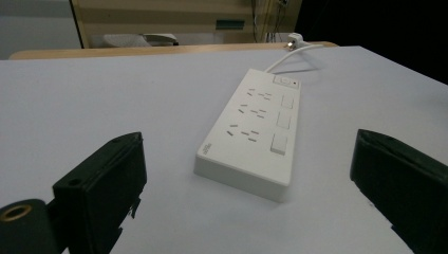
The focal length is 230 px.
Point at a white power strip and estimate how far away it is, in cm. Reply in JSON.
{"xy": [244, 155], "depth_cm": 21.3}
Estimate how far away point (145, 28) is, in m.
1.363
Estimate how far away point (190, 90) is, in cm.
33.9
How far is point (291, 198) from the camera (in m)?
0.211
